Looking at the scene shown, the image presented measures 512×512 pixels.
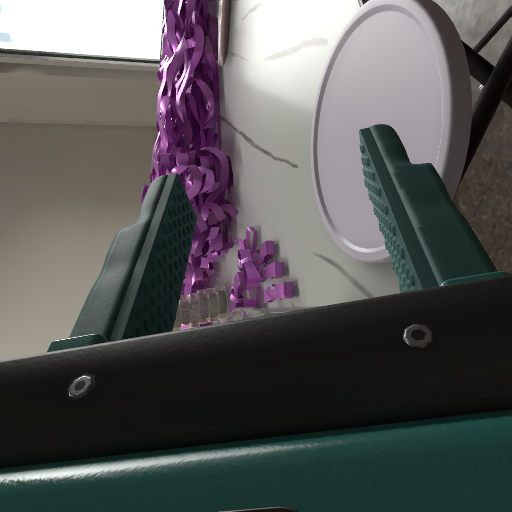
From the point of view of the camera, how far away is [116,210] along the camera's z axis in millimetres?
3334

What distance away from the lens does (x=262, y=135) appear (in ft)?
1.283

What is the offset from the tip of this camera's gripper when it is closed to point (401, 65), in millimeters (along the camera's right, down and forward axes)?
(56, -54, 36)

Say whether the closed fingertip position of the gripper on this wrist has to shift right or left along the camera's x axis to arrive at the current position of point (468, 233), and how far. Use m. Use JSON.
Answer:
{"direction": "right", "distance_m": 0.038}

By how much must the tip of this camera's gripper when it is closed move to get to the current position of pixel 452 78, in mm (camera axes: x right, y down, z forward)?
(65, -37, 8)

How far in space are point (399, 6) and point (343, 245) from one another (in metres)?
0.115

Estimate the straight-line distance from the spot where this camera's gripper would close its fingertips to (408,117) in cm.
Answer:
7.4

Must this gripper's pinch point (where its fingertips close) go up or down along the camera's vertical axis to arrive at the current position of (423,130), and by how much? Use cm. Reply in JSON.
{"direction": "up", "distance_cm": 2.3}

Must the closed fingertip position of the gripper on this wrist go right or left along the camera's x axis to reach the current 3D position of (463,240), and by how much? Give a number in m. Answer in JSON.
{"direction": "right", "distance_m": 0.036}

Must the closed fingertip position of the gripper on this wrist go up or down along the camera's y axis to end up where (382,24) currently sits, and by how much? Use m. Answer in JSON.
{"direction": "up", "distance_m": 0.077}

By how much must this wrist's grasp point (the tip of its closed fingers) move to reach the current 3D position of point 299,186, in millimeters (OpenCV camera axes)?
(26, -23, 168)

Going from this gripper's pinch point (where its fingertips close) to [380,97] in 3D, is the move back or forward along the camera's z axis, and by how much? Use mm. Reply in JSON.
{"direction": "forward", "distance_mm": 52}

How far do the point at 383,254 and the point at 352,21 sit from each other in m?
0.118

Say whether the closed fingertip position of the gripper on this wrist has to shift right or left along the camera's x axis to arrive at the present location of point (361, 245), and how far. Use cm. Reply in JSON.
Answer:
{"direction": "right", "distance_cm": 4.9}

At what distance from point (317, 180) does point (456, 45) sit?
118 millimetres

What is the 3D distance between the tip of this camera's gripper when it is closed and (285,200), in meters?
0.198

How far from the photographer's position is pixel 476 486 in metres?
0.043

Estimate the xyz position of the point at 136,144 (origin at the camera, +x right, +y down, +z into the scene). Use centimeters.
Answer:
(-97.7, -91.1, 358.2)

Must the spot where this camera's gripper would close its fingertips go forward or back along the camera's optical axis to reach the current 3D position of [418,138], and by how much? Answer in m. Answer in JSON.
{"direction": "forward", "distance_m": 0.029}

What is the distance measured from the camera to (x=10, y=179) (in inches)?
126.51
